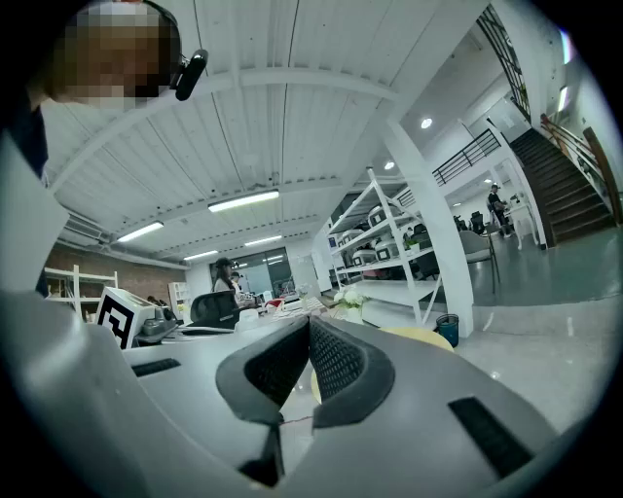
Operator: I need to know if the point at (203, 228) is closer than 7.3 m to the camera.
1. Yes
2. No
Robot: 1
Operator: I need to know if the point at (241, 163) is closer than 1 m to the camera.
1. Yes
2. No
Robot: 2
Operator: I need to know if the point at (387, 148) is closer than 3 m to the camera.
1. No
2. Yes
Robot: 2
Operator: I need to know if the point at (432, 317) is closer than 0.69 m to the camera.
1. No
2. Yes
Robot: 1
